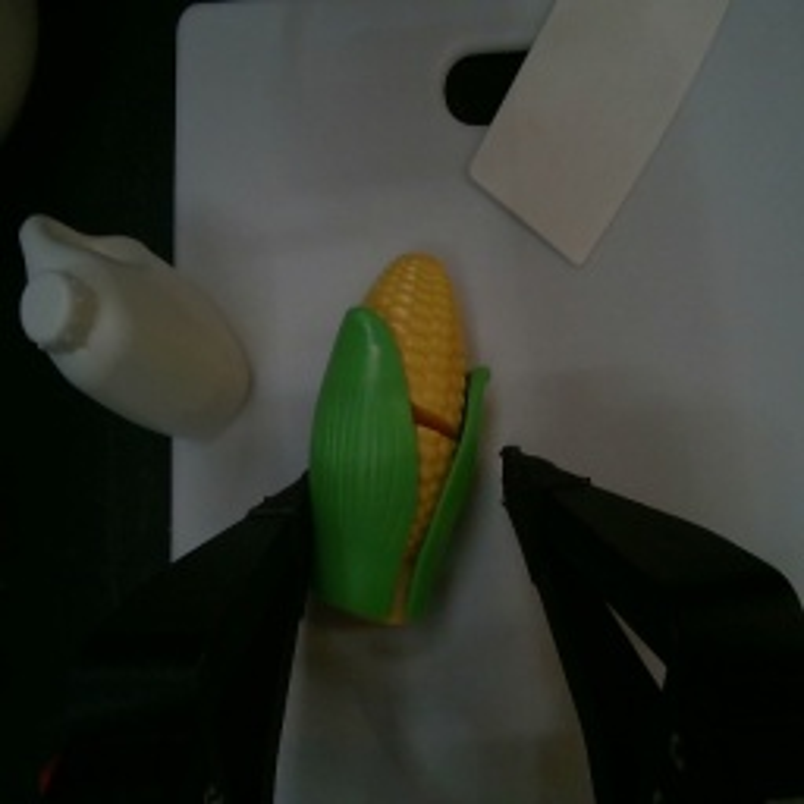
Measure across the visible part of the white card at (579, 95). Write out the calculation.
Real size ≈ 4.9 cm
Opposite edges: (525, 66), (658, 137)
Size in pixels = √((658 − 525)² + (137 − 66)²) = 151 px
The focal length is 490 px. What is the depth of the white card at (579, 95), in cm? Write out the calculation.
Distance = focal length × real size / size in pixels = 490 × 4.9 / 151 = 15.9 cm
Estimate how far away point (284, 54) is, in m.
0.17
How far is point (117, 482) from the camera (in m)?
0.16
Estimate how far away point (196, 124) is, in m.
0.17
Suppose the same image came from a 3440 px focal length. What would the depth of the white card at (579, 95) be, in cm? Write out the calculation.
Distance = focal length × real size / size in pixels = 3440 × 4.9 / 151 = 111.6 cm
